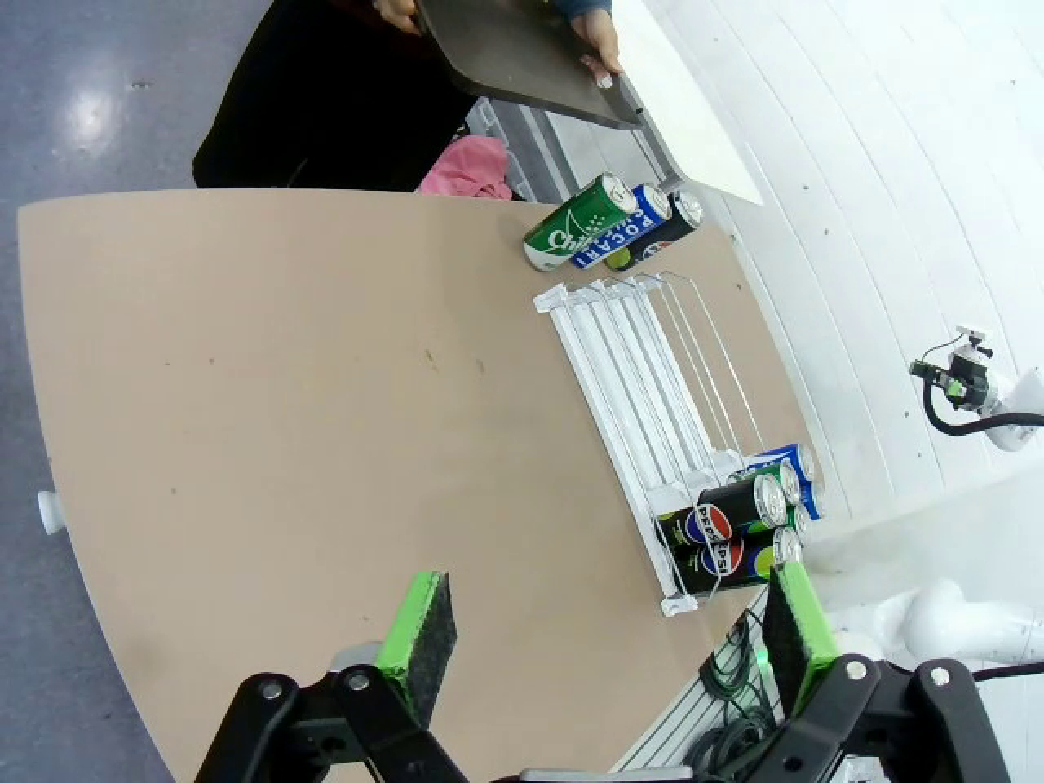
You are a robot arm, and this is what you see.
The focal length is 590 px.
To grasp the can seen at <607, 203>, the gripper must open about 1.7 inches.
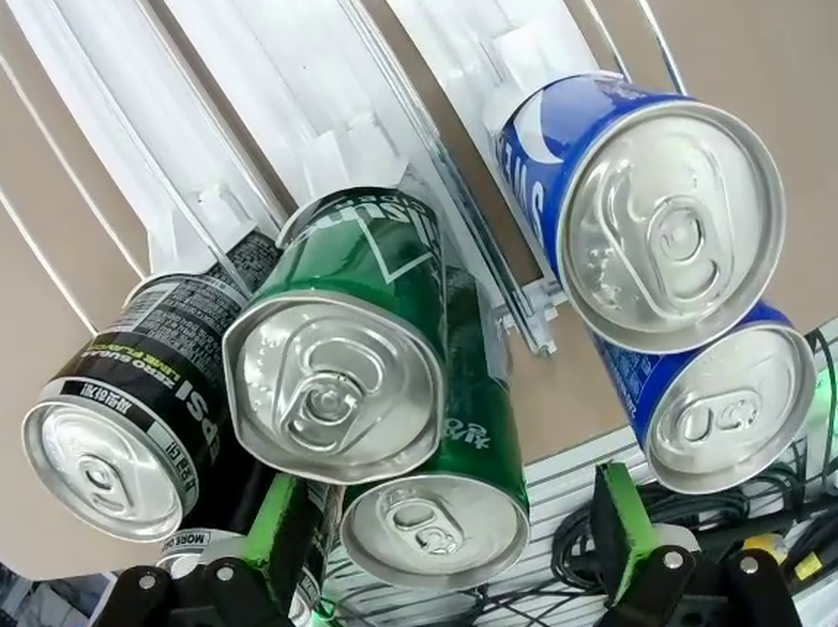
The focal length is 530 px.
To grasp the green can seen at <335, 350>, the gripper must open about 1.8 inches.
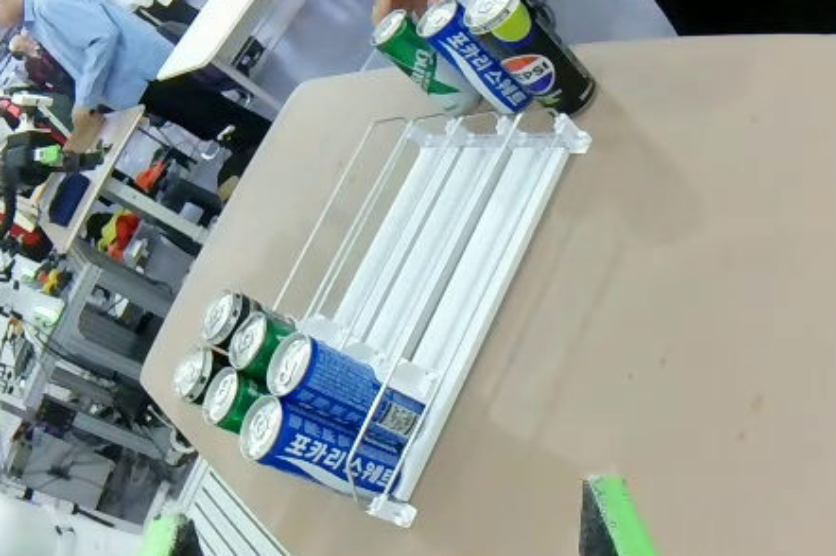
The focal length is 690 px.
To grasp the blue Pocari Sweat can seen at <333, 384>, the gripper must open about 1.9 inches.
